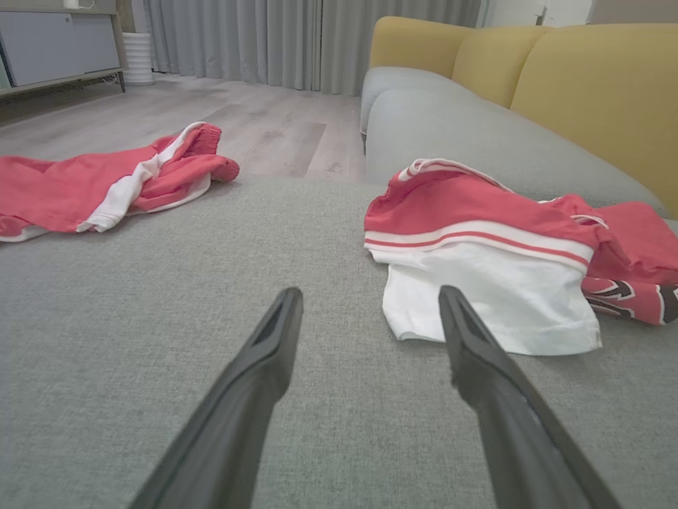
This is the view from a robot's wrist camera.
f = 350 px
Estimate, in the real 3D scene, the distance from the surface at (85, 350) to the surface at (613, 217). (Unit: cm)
Straight-line distance, the surface at (85, 350) to the surface at (613, 217): 43.9 cm.

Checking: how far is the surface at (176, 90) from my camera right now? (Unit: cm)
Measured from the camera, the surface at (176, 90) is 282.8 cm away.

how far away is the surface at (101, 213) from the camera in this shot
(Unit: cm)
The camera is separated from the surface at (101, 213) by 29.4 cm.

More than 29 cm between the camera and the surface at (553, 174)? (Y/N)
Y

